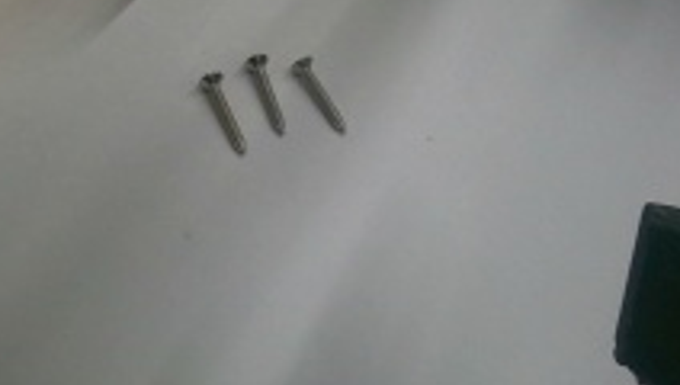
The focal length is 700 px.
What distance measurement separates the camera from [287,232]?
173 millimetres

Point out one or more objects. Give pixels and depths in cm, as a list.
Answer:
- screws (267, 97): 19.2 cm

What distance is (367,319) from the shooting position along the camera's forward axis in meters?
0.166

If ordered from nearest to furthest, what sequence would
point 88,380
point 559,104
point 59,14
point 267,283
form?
point 88,380
point 267,283
point 59,14
point 559,104

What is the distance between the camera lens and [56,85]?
181mm

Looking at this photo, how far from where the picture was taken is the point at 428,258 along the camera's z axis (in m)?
0.180

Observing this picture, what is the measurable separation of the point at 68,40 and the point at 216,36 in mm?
43

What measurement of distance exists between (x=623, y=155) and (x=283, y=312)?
113mm

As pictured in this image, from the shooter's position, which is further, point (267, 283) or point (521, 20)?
point (521, 20)

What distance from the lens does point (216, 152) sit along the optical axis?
18.1 centimetres

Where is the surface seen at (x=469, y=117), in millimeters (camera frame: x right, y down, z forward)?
(36, -22, 208)

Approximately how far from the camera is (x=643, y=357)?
91 mm

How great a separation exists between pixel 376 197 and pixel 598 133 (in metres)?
0.074

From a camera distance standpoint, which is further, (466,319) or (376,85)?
(376,85)

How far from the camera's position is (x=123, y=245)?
161mm

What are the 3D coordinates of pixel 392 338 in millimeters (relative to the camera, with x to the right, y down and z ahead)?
(11, 34, 166)

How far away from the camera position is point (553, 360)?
17.3 cm

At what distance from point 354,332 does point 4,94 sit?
0.361ft
